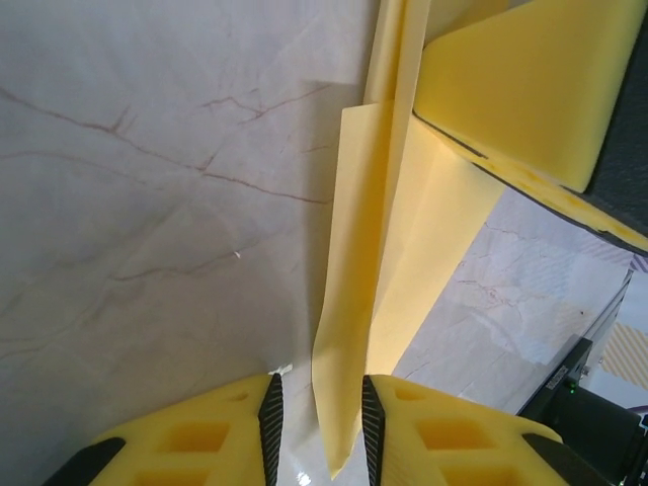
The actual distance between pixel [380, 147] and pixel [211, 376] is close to 2.4 inches.
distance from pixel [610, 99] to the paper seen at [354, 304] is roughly 2.6 inches
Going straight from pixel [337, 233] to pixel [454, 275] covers 2.8 inches.
